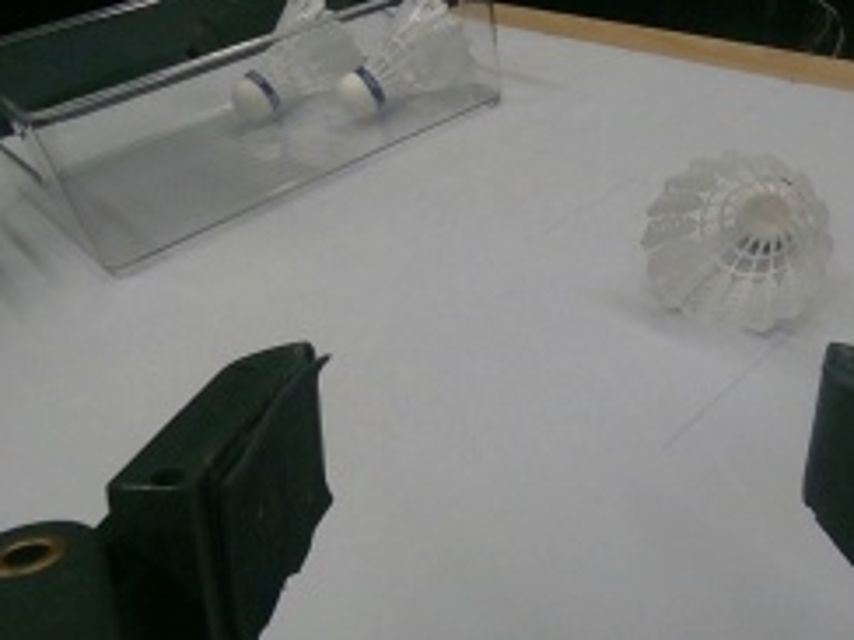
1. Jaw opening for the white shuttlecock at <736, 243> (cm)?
About 6.1 cm.
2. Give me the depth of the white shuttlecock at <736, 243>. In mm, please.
About 260 mm.
